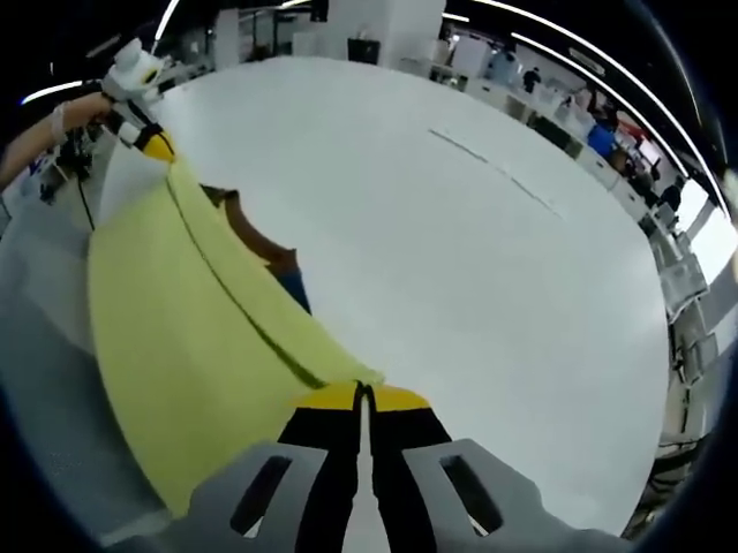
The depth of the surface at 262,217 is 21.6 centimetres.
The z-distance from the camera to the surface at 296,380 is 13.9 centimetres.
Of the pair the surface at 353,70 and the surface at 569,336, the one farther out is the surface at 353,70.
